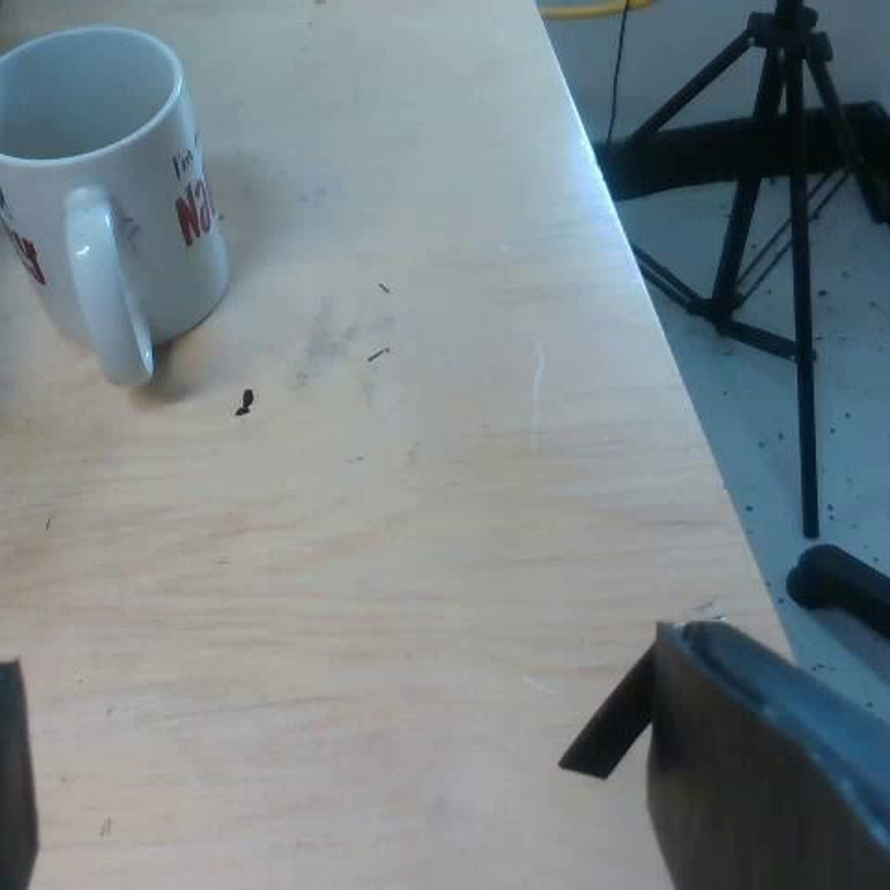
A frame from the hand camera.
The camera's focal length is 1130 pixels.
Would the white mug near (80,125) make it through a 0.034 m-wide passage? no
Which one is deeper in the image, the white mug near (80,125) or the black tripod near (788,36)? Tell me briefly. The black tripod is more distant.
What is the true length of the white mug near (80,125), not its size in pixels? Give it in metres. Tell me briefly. About 0.120 m, I think.
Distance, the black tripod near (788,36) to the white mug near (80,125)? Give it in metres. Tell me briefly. Around 0.842 m.
